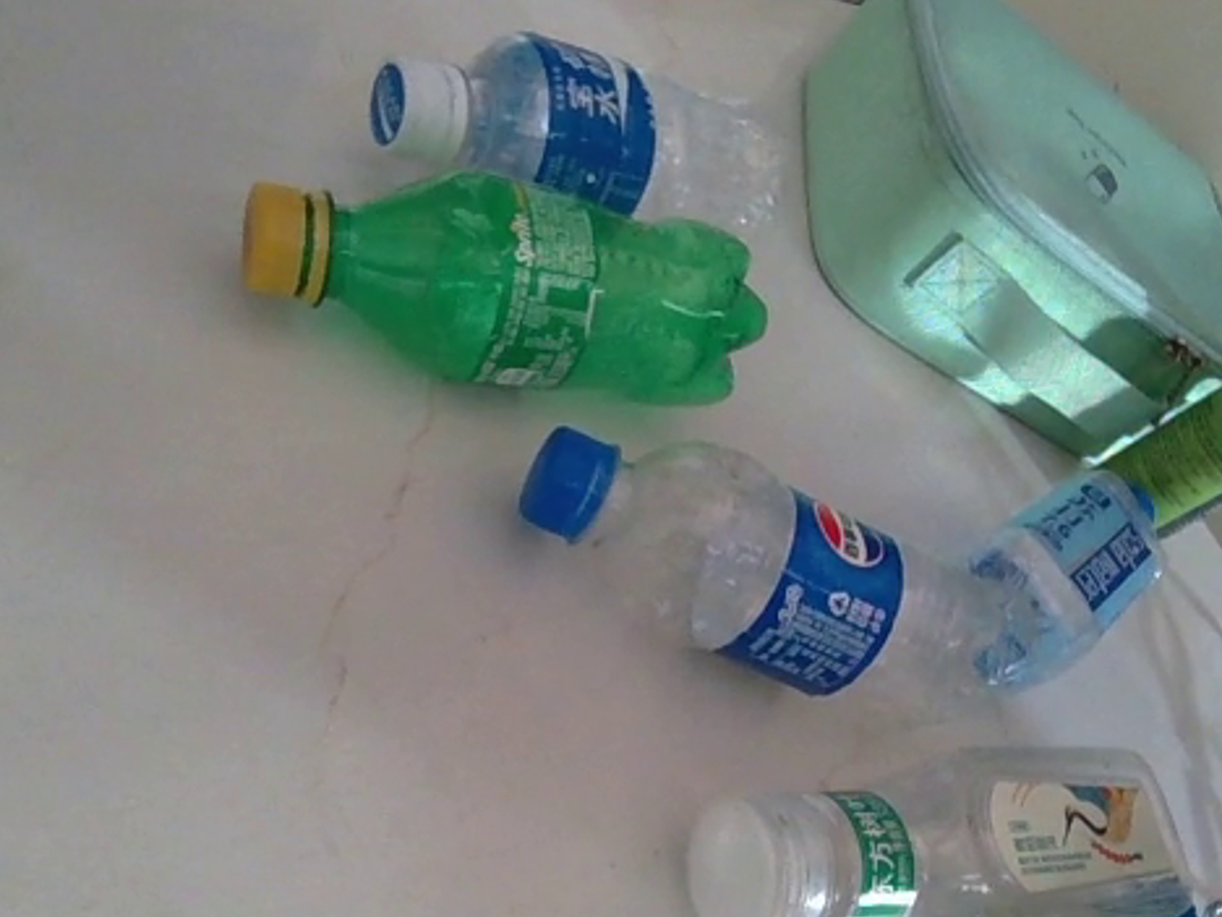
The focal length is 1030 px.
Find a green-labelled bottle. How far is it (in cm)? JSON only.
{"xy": [502, 283], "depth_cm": 29.0}
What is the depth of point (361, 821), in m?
0.249
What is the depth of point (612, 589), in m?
0.327
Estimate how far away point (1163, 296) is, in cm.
48.2
